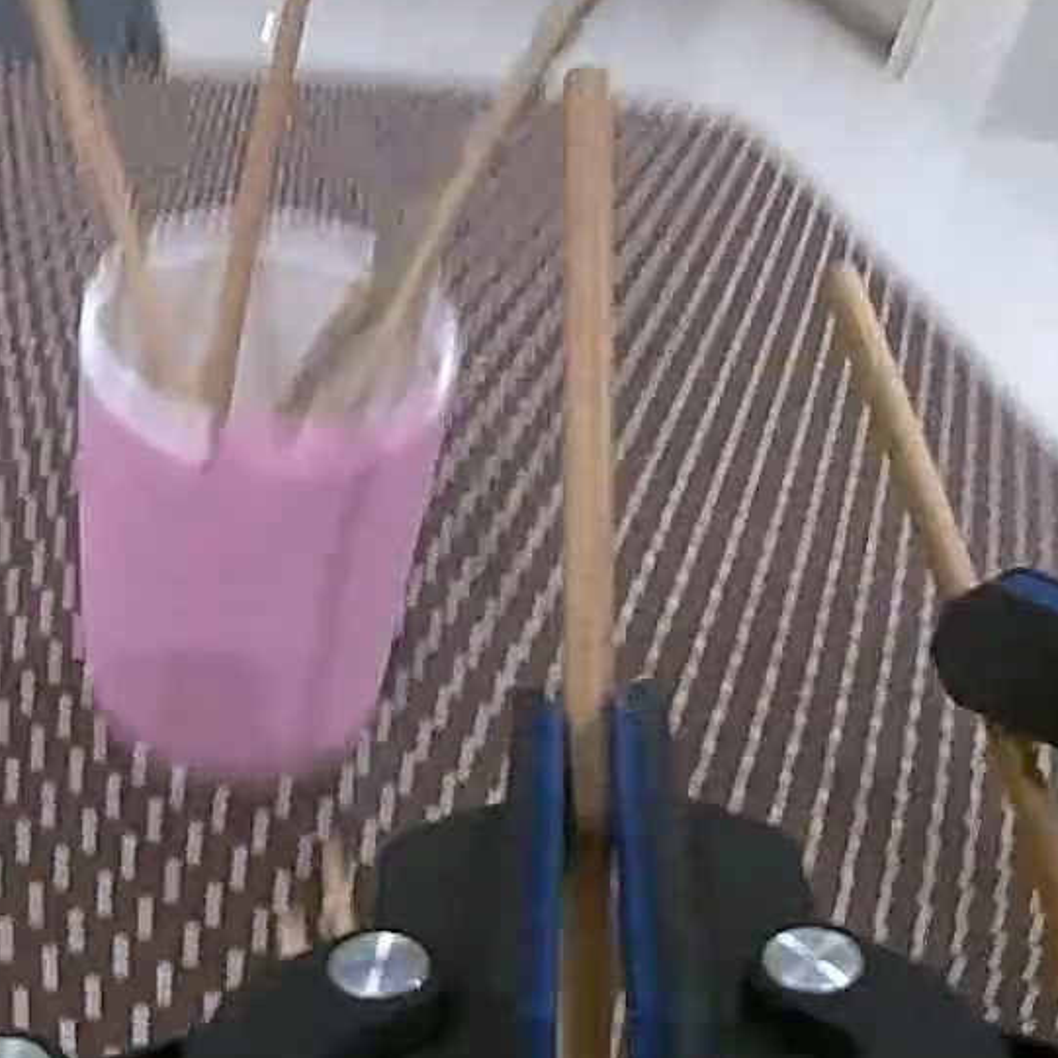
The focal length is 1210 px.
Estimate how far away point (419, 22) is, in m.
2.578
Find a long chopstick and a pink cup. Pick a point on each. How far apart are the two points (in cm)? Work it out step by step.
Long chopstick: at (133, 266), depth ~ 24.1 cm
Pink cup: at (243, 575), depth ~ 22.9 cm
Difference across the image ~ 6.9 cm
Depth difference = 24.1 - 22.9 = 1.2 cm
Distance = sqrt(difference across the image**2 + depth difference**2) = sqrt(6.9**2 + 1.2**2) = 7.0 cm
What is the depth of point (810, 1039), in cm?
7.0
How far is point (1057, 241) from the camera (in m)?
2.588
